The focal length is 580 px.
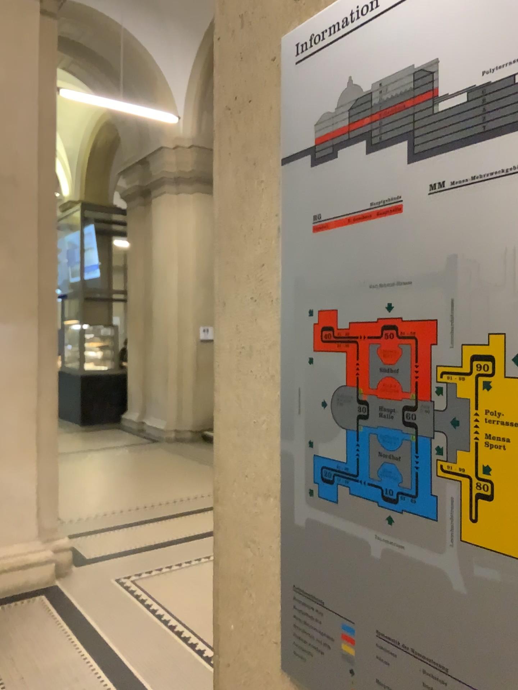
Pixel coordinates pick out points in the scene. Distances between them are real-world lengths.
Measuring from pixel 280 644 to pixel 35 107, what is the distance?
4005 mm

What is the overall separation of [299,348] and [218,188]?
35 centimetres

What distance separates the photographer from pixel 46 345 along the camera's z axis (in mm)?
3982

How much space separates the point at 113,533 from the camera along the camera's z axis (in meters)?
4.68

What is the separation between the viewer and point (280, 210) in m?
0.84

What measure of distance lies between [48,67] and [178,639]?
3.79 metres

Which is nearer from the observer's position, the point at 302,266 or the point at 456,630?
the point at 456,630

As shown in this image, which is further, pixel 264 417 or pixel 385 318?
pixel 264 417

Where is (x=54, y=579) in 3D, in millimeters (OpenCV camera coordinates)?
(-1362, 1618, 3875)

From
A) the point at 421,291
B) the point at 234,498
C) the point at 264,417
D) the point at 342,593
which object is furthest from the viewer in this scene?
the point at 234,498

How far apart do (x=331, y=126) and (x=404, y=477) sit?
0.44 metres

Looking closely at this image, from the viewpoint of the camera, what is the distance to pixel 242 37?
36.3 inches

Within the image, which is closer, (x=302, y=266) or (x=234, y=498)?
(x=302, y=266)

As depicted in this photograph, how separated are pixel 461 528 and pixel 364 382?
19cm

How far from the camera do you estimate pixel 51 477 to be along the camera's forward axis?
4078 millimetres

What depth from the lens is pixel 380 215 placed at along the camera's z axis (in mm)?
673

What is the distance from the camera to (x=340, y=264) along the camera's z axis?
0.73 m

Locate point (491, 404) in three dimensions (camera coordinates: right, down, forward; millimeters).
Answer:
(224, 64, 557)

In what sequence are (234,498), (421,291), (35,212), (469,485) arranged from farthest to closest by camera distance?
1. (35,212)
2. (234,498)
3. (421,291)
4. (469,485)

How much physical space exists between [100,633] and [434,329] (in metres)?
3.25

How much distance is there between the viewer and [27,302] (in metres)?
3.85

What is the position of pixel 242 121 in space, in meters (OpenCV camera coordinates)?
(-0.02, -0.34, 0.92)

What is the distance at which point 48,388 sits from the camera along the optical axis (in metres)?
4.01
